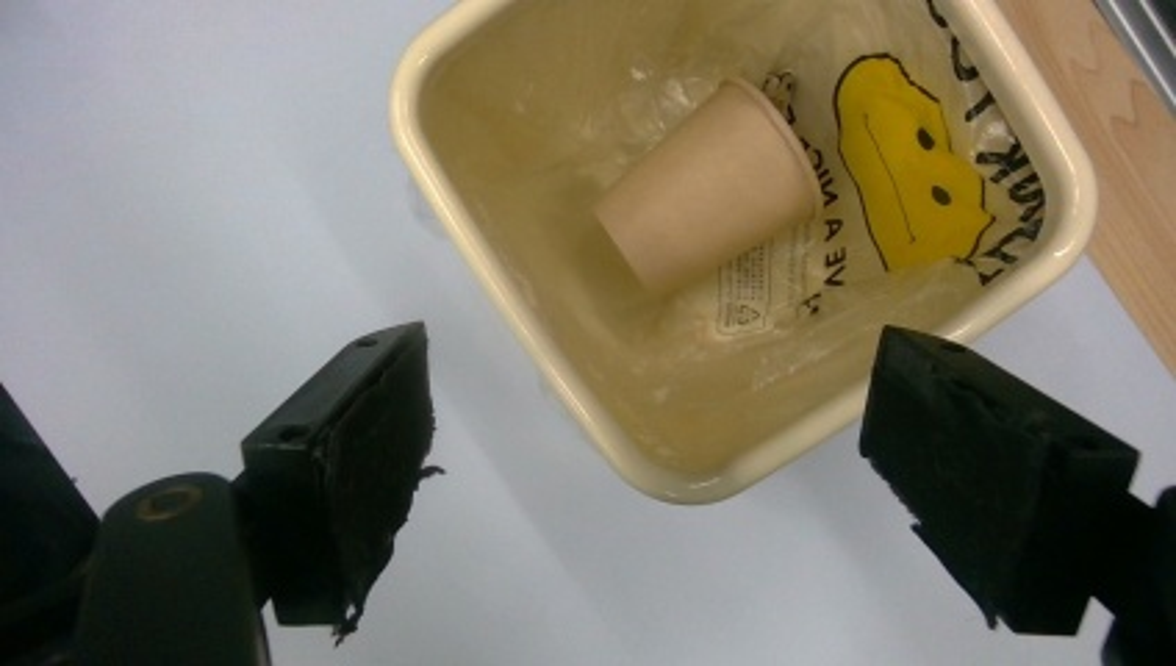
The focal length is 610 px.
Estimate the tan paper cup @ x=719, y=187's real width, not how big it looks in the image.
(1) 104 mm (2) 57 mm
2
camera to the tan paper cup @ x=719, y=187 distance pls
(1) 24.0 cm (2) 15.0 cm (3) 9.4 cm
1
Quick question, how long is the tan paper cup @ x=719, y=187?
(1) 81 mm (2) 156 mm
1
